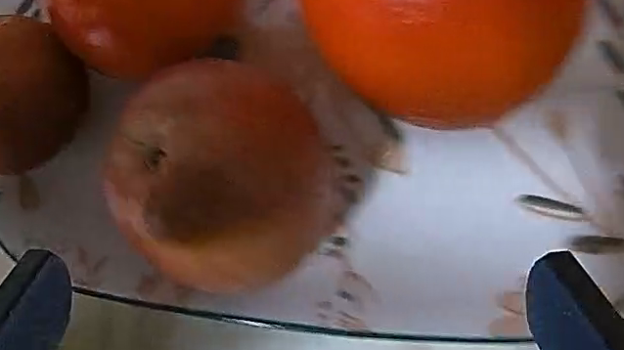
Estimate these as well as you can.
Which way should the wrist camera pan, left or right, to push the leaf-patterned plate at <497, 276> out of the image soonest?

left

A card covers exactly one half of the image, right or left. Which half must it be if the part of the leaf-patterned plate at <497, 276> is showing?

left

